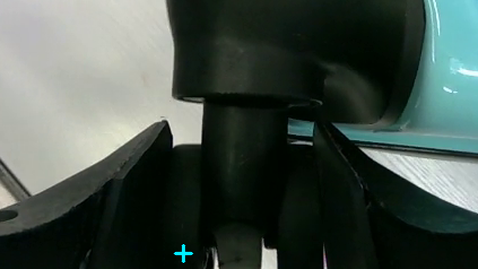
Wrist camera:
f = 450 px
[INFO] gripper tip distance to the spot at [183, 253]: 4.6 centimetres
